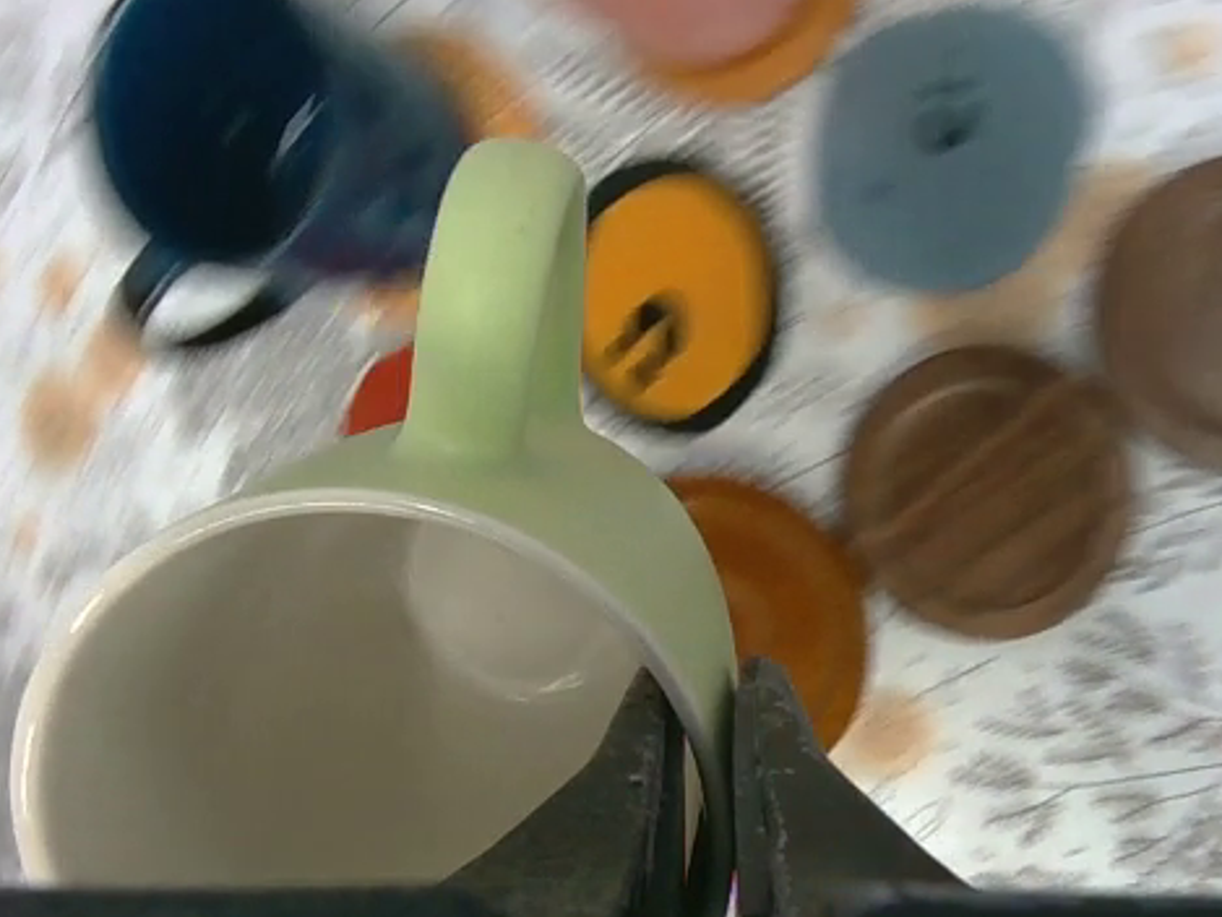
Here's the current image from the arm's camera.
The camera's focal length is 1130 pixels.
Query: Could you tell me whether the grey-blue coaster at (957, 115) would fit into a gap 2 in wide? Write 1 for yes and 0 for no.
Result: 0
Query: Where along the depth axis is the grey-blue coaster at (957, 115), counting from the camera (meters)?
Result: 0.339 m, roughly.
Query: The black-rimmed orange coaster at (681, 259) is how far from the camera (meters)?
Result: That's 0.368 m.
